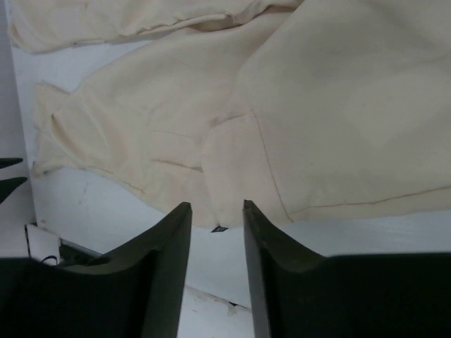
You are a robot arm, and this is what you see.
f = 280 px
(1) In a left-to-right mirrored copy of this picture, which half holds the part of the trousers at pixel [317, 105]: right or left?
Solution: left
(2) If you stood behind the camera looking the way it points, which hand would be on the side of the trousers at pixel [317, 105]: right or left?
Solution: right
